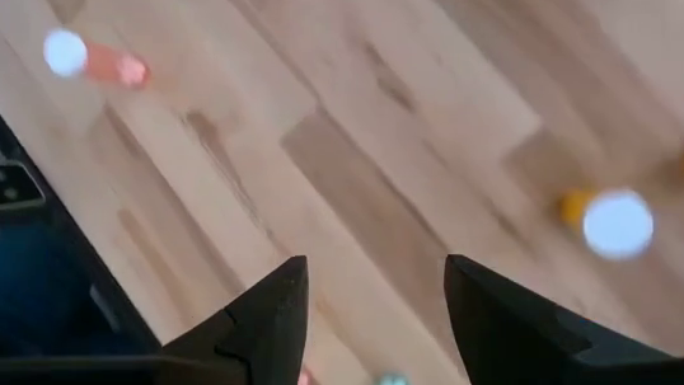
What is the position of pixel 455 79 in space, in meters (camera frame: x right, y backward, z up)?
(0.068, -0.246, 0.067)

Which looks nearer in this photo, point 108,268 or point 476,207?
point 476,207

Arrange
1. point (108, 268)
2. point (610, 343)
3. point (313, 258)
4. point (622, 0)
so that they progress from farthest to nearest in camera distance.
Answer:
point (108, 268)
point (313, 258)
point (622, 0)
point (610, 343)

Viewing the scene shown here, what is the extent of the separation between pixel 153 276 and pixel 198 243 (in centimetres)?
5.2

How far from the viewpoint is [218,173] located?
0.298 m

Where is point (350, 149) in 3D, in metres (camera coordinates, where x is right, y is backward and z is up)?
(0.005, -0.268, 0.028)

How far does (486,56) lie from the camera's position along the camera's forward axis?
0.239 meters

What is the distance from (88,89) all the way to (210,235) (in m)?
0.153

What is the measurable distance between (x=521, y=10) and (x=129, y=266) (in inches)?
13.05

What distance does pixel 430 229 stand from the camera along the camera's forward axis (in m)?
0.259

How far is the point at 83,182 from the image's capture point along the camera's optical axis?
0.334 meters

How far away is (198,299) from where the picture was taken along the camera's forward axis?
313 mm

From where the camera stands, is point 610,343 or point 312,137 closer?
point 610,343

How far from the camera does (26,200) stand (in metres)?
0.300

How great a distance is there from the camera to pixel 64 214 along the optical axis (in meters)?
0.337

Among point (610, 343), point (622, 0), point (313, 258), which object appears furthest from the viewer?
point (313, 258)

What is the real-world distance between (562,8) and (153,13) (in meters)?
0.270

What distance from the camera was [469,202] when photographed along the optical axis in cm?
25.0

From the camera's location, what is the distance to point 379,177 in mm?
265

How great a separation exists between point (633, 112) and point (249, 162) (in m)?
0.234

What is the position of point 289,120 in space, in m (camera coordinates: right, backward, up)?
(-0.035, -0.278, 0.049)

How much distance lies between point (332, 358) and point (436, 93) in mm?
193
